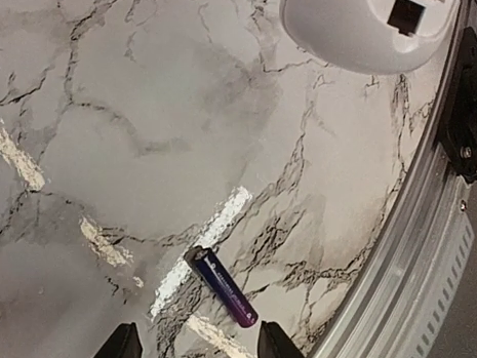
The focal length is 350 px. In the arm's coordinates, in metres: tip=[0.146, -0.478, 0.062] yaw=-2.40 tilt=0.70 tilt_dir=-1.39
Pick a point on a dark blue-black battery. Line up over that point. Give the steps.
Dark blue-black battery: pixel (203, 261)
Going straight down, the gripper lands at: (151, 302)
Error right in the picture ≈ 0.022 m
Error up in the picture ≈ 0.018 m
Picture right, in the arm's axes = (cos(yaw), sin(yaw)) = (cos(-2.40), sin(-2.40)) = (-0.737, -0.675)
Picture up, in the arm's axes = (-sin(yaw), cos(yaw)) = (0.675, -0.737)
Move = error right × picture right + error up × picture up = 0.022 × (-0.737, -0.675) + 0.018 × (0.675, -0.737) = (-0.004, -0.028) m
Target = tip + move = (0.146, -0.478) + (-0.004, -0.028) = (0.142, -0.506) m
Distance to move = √((-0.004)² + (-0.028)²) = 0.028 m
Lined up before moving (within 0.02 m)? 0.028 ≥ 0.02, so no
